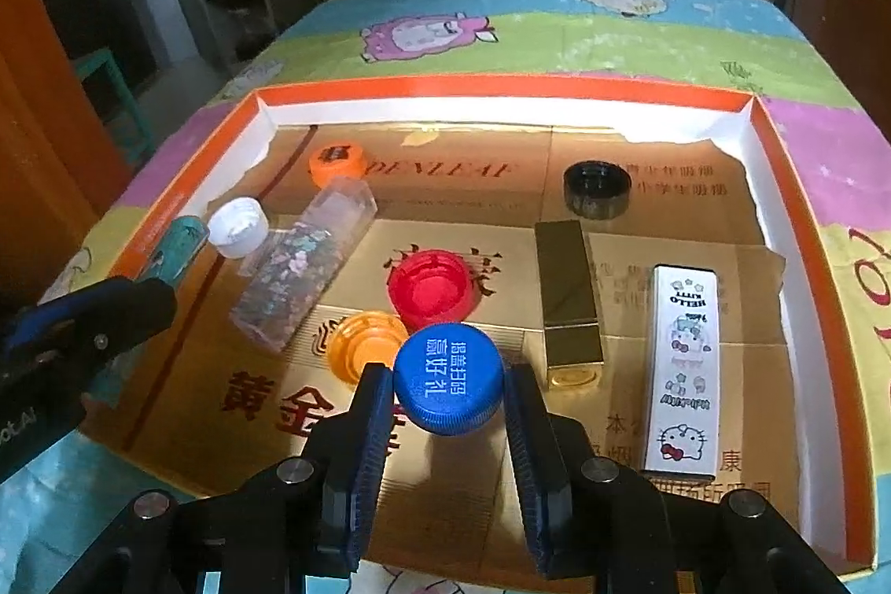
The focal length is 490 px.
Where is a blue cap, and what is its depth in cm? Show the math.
Pixel: (450, 371)
Endpoints: (448, 322), (448, 435)
Apparent size = 435 - 322 = 113 px
Physical size ~ 3.0 cm
Distance = focal length * physical size / apparent size = 490 * 3.0 / 113 = 13.0 cm
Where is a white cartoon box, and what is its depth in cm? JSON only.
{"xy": [681, 446], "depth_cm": 12.6}
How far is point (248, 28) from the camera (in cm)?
180.7
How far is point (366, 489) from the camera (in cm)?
8.2
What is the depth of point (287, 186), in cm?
25.8
